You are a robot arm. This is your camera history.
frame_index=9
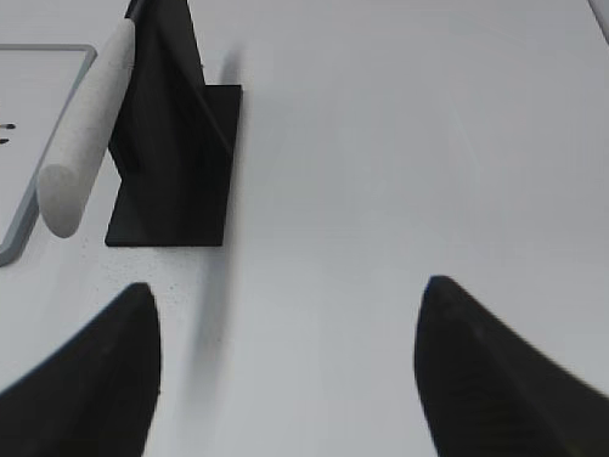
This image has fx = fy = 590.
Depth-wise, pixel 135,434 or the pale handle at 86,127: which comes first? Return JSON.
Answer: {"answer": "pixel 135,434"}
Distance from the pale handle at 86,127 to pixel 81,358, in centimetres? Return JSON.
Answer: {"answer_cm": 19.0}
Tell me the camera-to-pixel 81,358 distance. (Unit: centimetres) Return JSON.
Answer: {"answer_cm": 8.8}
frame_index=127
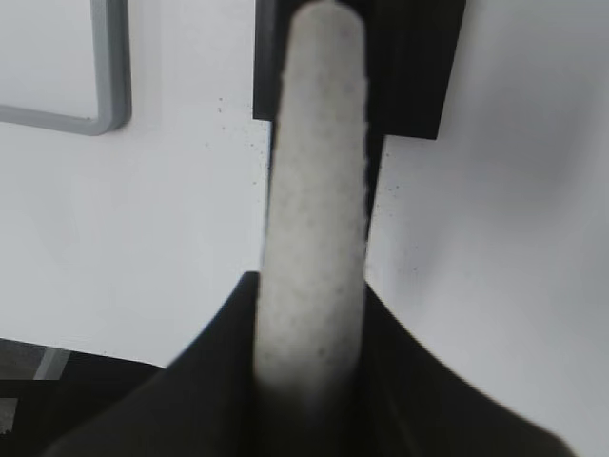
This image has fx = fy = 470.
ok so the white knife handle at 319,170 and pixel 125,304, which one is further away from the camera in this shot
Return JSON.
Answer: {"answer": "pixel 125,304"}
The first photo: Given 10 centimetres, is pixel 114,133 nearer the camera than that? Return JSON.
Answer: {"answer": false}
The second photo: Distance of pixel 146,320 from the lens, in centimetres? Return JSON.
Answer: {"answer_cm": 26.5}
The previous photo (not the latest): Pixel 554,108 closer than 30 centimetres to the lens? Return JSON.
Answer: {"answer": false}
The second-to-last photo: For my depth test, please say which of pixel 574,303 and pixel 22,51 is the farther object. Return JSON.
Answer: {"answer": "pixel 22,51"}
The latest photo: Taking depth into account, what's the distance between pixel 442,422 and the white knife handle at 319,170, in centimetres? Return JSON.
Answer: {"answer_cm": 3.6}
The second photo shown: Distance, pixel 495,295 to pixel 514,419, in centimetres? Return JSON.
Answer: {"answer_cm": 17.8}
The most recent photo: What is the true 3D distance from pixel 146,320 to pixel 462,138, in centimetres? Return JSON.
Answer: {"answer_cm": 19.3}
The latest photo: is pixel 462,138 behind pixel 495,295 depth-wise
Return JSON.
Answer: {"answer": false}
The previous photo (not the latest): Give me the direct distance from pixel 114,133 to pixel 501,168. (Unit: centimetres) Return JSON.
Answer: {"answer_cm": 26.6}
